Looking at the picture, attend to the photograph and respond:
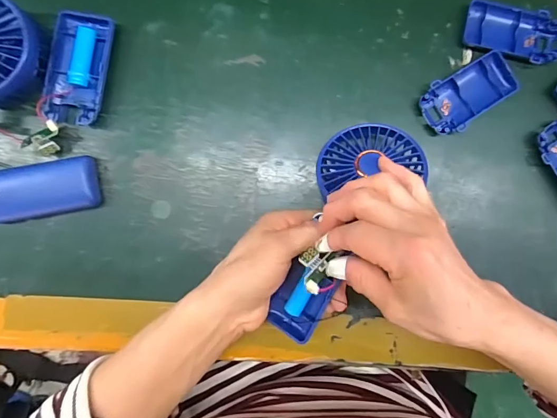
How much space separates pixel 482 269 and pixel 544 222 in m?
0.076

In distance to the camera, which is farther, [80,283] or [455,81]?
[80,283]

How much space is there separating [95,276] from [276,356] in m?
0.173

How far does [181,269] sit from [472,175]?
0.279 meters

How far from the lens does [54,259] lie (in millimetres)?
372

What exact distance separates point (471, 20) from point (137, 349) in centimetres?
39.5

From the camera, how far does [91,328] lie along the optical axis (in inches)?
14.30

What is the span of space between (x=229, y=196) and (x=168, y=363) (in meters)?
0.137

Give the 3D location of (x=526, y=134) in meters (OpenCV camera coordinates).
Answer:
(0.244, -0.073, 0.334)

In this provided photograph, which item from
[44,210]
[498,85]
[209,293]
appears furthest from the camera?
[44,210]

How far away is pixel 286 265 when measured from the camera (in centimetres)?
27.3

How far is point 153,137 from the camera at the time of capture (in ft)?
1.166

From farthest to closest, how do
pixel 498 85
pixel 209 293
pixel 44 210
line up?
pixel 44 210
pixel 498 85
pixel 209 293

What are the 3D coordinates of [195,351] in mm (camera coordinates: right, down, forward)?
(-54, 97, 289)

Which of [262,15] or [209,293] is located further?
[262,15]

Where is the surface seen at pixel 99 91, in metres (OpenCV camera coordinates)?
(-0.149, -0.102, 0.346)

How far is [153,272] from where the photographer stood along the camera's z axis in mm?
362

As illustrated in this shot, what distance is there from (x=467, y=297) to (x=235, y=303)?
150mm

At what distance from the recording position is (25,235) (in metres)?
0.369

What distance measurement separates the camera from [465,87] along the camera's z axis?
0.323 metres

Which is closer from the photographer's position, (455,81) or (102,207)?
(455,81)

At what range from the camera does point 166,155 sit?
35.6cm

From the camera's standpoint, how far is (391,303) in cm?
22.7
